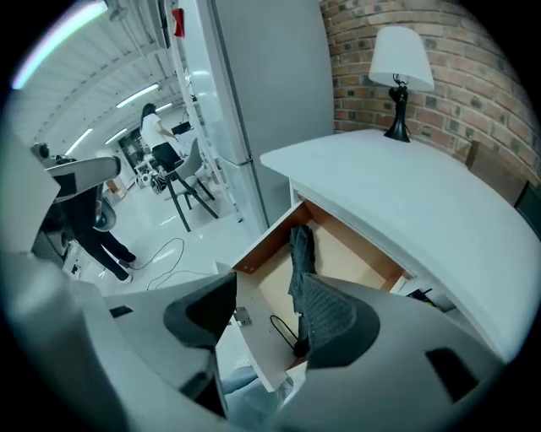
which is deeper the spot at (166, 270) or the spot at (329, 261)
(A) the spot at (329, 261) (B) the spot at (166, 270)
B
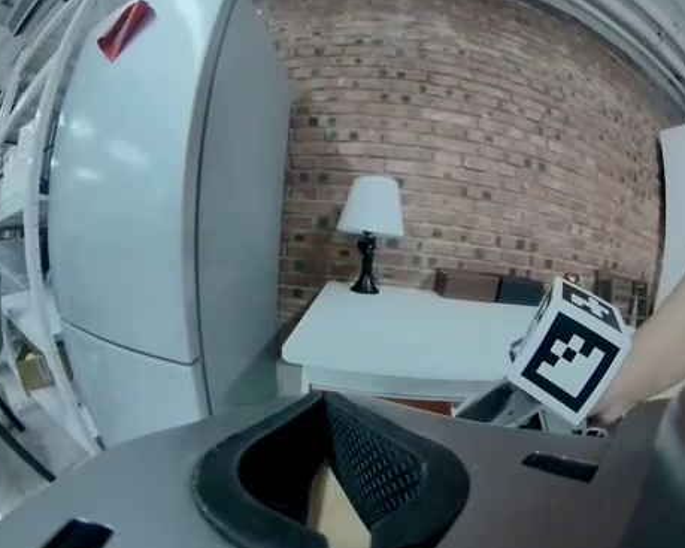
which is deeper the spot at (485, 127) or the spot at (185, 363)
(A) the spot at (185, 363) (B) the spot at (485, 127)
B
